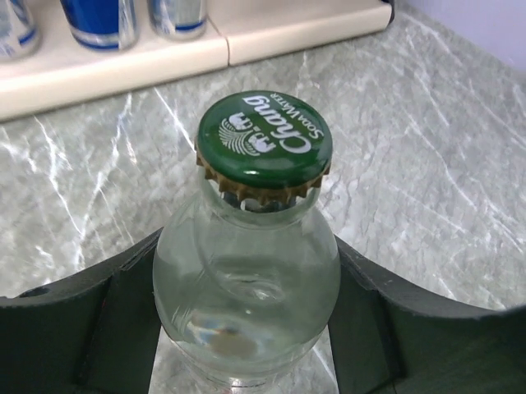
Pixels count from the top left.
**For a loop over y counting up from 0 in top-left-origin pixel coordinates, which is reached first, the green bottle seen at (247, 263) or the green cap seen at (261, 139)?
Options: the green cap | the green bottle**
the green cap

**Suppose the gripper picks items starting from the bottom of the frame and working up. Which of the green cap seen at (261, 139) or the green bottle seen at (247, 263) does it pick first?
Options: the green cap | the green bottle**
the green bottle

